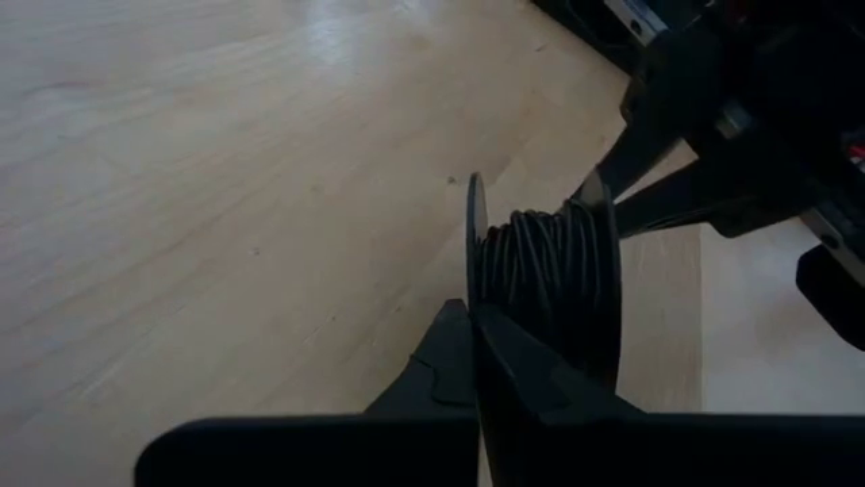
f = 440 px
how far is the hand from the black spool at the finger tips
=> 2.4 centimetres.
